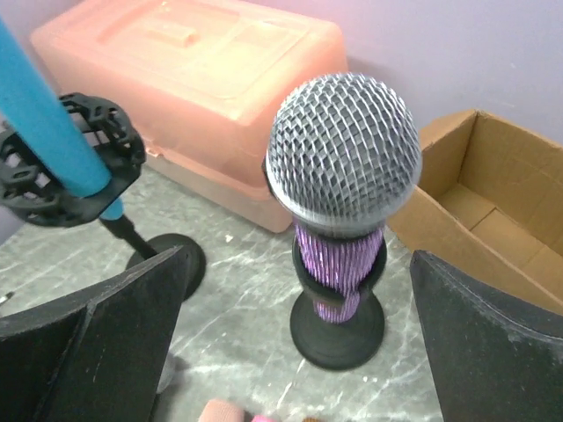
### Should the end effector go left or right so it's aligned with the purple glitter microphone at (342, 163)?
Looks like right.

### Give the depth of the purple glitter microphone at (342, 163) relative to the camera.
11.0 cm from the camera.

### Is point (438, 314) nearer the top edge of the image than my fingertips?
No.

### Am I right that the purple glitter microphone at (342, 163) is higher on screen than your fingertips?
Yes.

